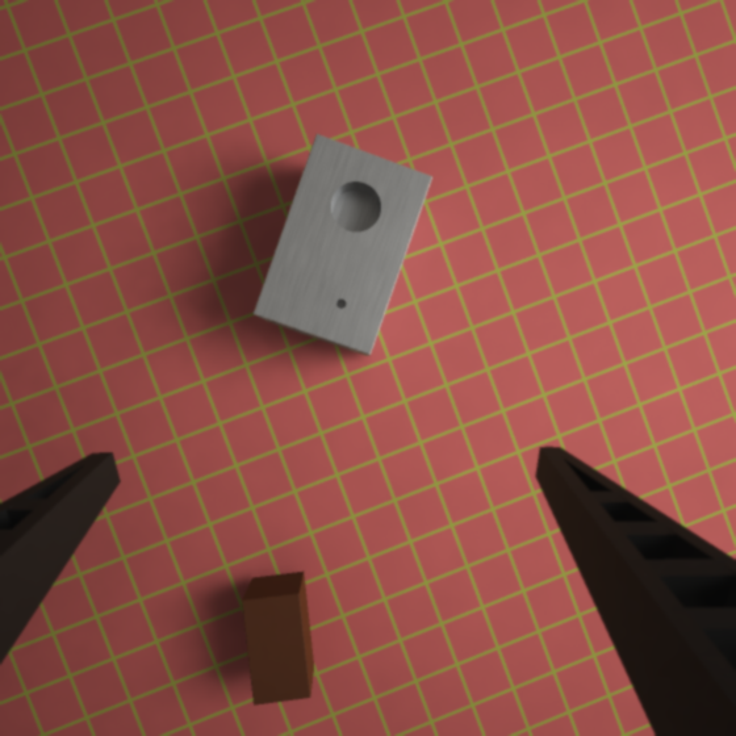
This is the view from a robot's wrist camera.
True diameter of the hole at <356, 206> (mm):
22
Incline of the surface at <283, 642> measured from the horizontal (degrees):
0
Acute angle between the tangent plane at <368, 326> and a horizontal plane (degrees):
0
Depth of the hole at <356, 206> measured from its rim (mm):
10
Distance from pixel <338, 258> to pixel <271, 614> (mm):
169
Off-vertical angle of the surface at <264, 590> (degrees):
1
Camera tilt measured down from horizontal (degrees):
88
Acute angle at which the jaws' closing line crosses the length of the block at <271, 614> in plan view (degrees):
85
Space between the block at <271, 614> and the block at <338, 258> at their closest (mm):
117
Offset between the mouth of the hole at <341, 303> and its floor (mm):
5
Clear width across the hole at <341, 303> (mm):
4
